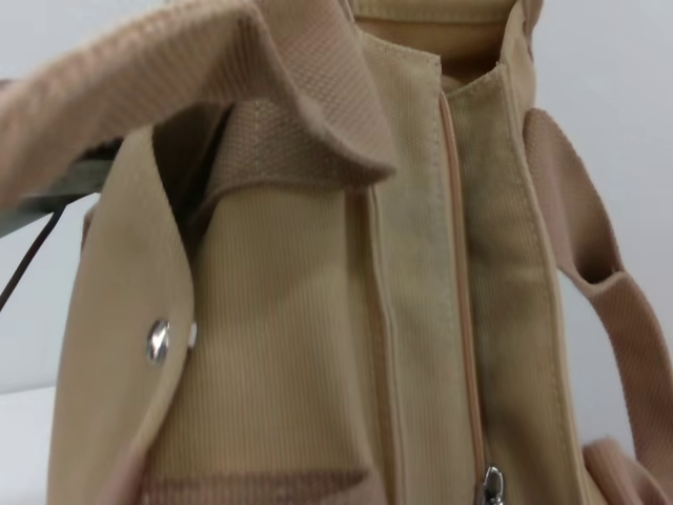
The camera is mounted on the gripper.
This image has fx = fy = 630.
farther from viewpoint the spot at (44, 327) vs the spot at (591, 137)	The spot at (44, 327).
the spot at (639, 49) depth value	49.1 cm.
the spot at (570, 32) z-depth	52.4 cm.
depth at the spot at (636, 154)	49.6 cm.
